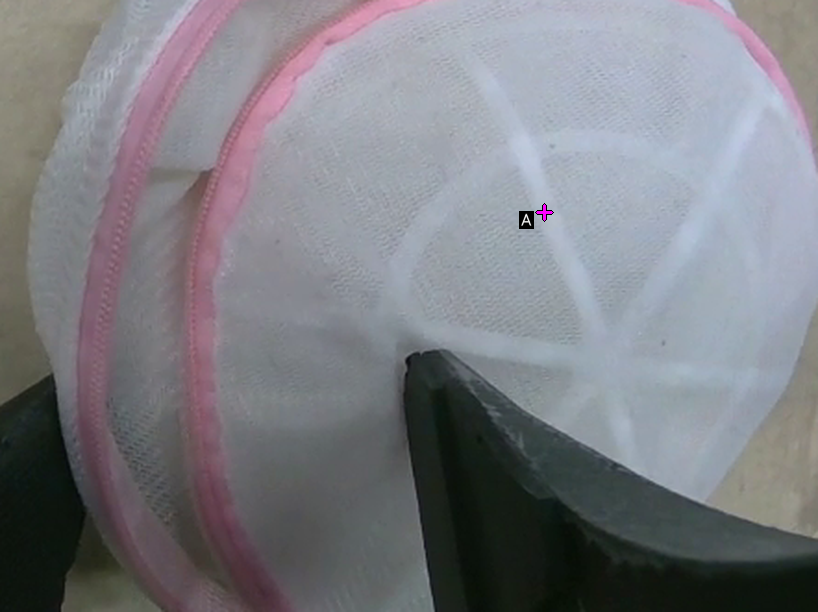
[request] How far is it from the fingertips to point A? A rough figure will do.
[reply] 6 centimetres
